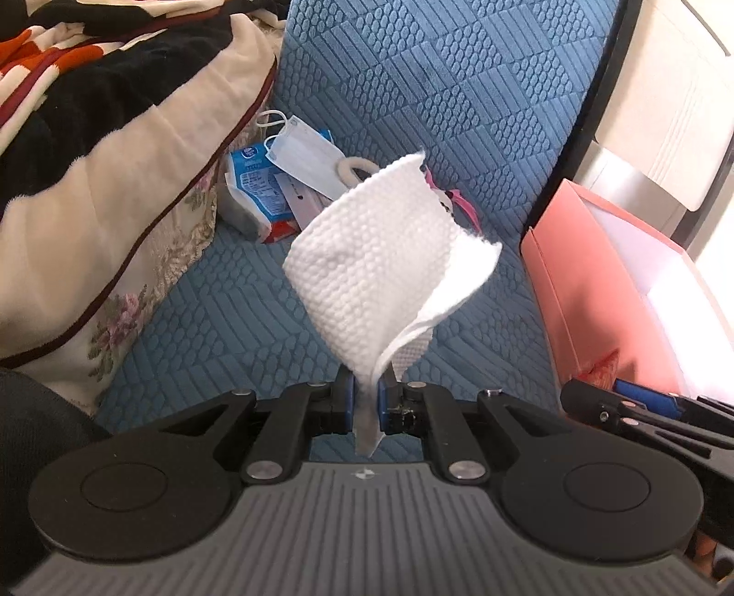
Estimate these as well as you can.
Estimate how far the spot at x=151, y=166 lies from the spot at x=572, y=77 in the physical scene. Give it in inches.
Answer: 16.7 in.
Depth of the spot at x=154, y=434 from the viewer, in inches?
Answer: 2.5 in.
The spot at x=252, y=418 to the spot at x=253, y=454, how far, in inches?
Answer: 0.9 in.
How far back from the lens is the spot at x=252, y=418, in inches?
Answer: 3.3 in.
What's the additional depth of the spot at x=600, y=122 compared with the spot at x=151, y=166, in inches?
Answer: 4.9 in.
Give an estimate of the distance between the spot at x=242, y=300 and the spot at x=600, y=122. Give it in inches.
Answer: 17.6 in.
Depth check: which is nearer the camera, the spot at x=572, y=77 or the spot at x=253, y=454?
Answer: The spot at x=253, y=454.
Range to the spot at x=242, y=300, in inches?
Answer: 10.7 in.
